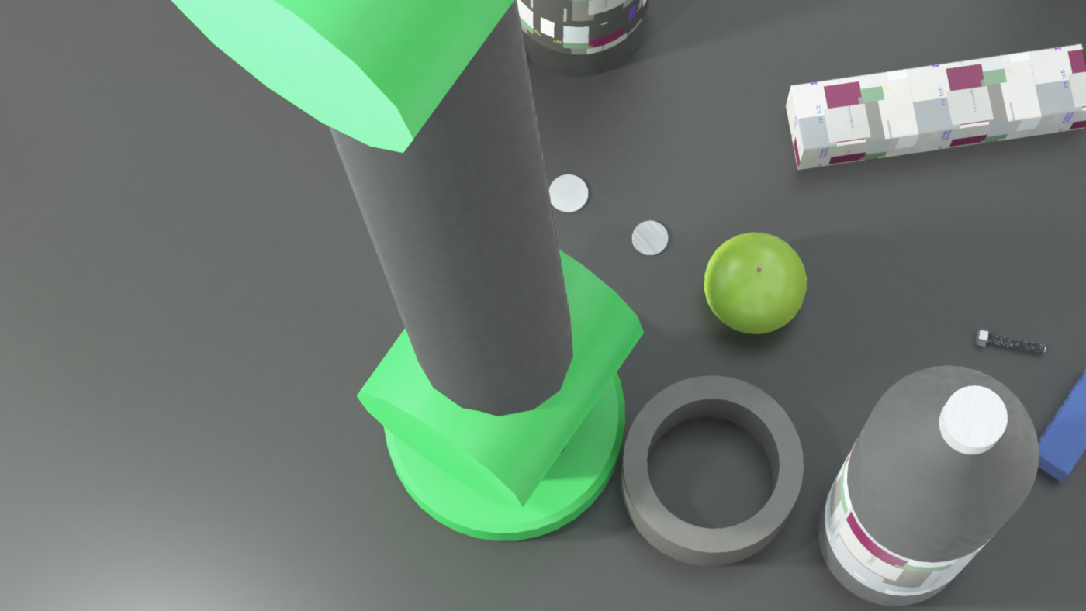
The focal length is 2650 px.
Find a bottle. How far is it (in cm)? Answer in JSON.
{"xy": [927, 484], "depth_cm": 129.8}
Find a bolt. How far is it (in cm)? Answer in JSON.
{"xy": [1007, 342], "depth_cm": 157.9}
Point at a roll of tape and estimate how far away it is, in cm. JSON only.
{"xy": [731, 408], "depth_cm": 154.2}
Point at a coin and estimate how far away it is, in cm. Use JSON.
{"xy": [650, 238], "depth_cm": 160.1}
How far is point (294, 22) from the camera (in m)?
0.844
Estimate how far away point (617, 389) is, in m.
1.544
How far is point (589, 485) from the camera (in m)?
1.528
